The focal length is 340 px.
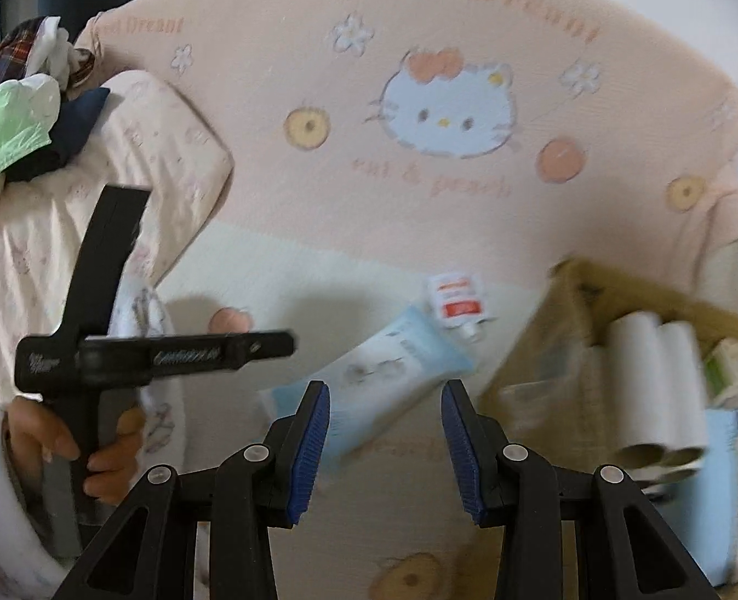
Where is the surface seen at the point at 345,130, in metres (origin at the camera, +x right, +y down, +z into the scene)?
(-0.033, -0.222, 0.406)

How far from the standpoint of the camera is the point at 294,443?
0.274ft

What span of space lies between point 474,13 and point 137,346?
1.492ft

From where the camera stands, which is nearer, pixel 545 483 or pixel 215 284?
pixel 545 483

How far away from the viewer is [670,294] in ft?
0.55

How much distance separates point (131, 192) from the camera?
13.5 cm

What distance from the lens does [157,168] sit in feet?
1.26

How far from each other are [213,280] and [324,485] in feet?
0.92

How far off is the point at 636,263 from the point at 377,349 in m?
0.38

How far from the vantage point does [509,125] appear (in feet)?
1.17

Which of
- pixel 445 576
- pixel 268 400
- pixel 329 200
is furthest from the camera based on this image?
pixel 329 200

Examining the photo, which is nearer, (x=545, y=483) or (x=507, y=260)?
(x=545, y=483)

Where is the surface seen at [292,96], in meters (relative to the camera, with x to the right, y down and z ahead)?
(-0.107, -0.277, 0.394)

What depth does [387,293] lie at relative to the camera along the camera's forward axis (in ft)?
1.27

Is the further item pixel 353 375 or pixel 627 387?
pixel 353 375

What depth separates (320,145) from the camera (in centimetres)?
42.2

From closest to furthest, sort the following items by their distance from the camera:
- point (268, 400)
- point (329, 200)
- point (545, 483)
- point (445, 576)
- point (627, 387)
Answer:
point (545, 483) → point (627, 387) → point (445, 576) → point (268, 400) → point (329, 200)

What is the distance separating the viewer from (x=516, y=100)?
0.34m

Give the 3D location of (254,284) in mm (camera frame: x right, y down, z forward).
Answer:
(-139, -18, 395)

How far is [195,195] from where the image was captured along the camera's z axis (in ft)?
1.43

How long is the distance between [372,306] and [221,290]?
0.610ft

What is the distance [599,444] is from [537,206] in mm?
363

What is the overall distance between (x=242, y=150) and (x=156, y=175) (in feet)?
0.45
